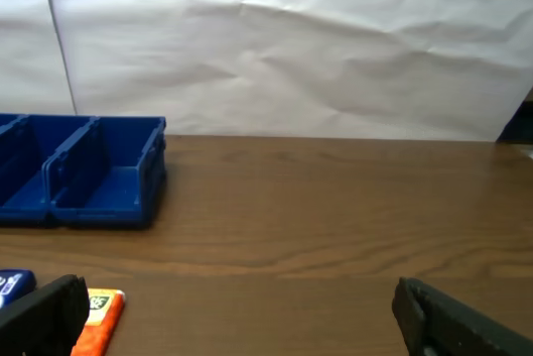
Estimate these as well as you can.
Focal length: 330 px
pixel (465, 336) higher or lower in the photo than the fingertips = lower
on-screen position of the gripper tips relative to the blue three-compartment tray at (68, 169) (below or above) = below
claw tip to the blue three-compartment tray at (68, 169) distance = 0.335 m
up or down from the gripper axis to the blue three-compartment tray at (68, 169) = down
